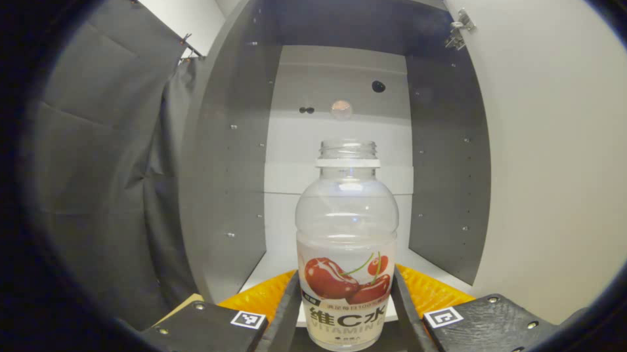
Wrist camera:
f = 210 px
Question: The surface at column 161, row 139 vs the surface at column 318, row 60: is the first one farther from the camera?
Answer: Yes.

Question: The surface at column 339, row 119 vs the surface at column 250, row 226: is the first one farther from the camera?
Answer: Yes.

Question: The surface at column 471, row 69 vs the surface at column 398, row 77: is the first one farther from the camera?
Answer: No.

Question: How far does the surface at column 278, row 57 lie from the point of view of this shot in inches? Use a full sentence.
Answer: The scene depth at the surface at column 278, row 57 is 18.9 inches.

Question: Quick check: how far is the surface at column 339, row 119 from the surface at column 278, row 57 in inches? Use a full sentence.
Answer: A straight line from the surface at column 339, row 119 to the surface at column 278, row 57 would be 10.4 inches long.

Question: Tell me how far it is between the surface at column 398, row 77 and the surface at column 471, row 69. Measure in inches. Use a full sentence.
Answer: The surface at column 398, row 77 and the surface at column 471, row 69 are 12.0 inches apart.

